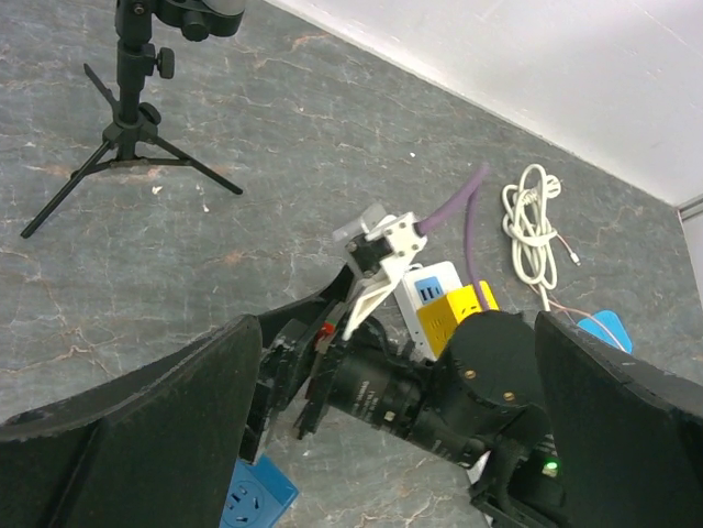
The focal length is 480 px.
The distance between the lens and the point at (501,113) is 75.8 centimeters.
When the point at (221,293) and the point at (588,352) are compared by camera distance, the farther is the point at (221,293).
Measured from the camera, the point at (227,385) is 12.3 centimeters away.
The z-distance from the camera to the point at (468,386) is 22.8 centimeters.
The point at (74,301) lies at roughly 41.4 centimeters from the camera.
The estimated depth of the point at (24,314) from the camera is 39.8 centimeters.
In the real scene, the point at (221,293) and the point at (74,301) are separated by 11.7 centimeters, point to point.
